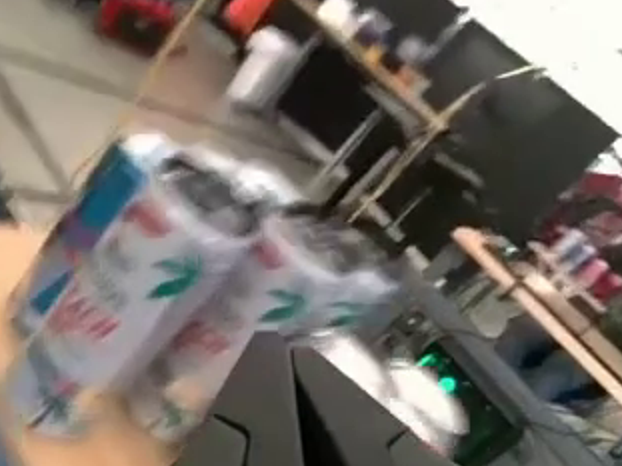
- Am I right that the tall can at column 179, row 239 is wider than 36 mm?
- yes
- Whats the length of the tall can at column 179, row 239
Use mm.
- It measures roughly 160 mm.
